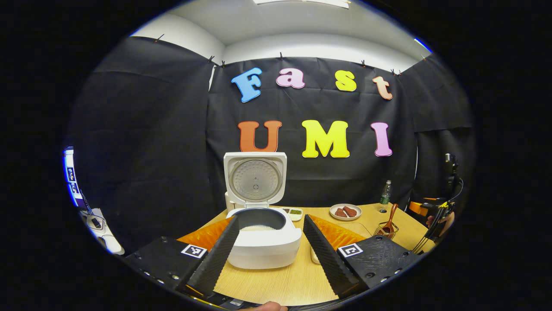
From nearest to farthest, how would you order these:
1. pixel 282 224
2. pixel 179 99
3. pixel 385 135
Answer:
pixel 282 224, pixel 179 99, pixel 385 135

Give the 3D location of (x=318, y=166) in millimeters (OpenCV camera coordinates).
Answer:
(294, 64, 905)

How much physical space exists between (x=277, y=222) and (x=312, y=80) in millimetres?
1068

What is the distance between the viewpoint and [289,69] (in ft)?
2.91

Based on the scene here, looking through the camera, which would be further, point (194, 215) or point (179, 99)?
point (194, 215)

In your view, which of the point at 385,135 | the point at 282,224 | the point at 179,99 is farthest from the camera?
the point at 385,135

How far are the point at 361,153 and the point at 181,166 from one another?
122.5 centimetres

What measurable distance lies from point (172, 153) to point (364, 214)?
3.997ft

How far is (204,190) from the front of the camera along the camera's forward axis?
0.89 meters

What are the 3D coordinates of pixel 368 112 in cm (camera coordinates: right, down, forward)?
(70.9, -39.5, 81.7)

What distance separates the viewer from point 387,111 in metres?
0.77

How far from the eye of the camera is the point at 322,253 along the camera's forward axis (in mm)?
77

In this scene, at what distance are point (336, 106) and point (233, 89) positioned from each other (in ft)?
2.65

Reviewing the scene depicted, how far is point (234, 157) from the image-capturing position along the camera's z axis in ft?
1.52

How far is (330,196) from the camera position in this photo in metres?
0.88

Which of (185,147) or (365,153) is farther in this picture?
(365,153)

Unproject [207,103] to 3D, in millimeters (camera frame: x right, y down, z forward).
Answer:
(-539, -486, 921)

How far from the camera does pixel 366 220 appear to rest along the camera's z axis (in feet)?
1.77

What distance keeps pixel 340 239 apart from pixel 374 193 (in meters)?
1.06

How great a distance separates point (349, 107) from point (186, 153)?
3.945ft

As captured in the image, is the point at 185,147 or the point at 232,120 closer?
the point at 185,147

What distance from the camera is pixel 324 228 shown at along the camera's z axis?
108mm

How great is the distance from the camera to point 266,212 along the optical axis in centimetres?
48.5
